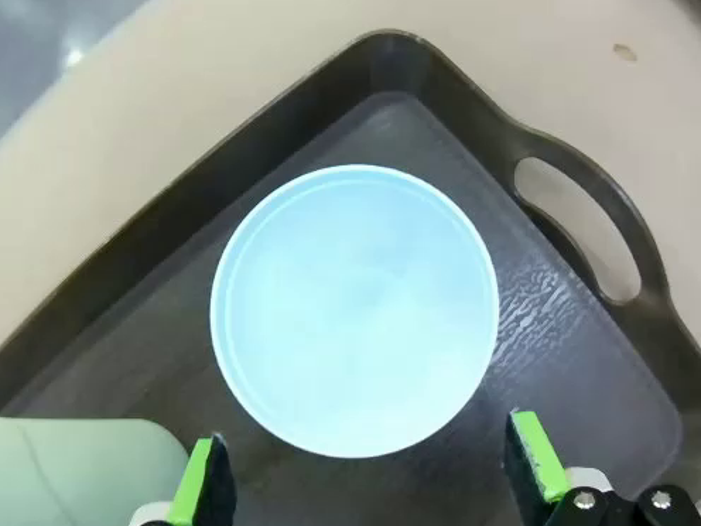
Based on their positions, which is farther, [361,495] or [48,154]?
[48,154]

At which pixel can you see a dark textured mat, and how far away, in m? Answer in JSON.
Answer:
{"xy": [573, 327], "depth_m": 0.226}

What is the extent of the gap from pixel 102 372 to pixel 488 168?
0.764 ft

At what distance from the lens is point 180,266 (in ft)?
0.861

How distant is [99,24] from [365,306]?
5.302ft

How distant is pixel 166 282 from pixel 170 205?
0.041 meters

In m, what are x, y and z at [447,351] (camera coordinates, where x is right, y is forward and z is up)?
(0.035, 0.183, -0.032)

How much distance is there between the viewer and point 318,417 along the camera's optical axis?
18.5cm

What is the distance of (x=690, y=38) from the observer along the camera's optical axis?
0.241m

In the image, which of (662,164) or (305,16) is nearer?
(662,164)

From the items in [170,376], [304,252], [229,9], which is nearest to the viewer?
[304,252]

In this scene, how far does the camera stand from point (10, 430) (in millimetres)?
139

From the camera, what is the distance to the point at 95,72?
11.74 inches

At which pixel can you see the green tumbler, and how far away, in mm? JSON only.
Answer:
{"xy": [13, 489], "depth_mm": 116}

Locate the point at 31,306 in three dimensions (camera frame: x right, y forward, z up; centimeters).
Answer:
(-19.8, 27.7, -2.8)

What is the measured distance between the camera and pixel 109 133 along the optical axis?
0.287 m

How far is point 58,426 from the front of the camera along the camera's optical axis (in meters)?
0.170

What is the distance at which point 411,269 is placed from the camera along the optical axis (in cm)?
19.1

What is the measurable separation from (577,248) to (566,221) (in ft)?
0.054
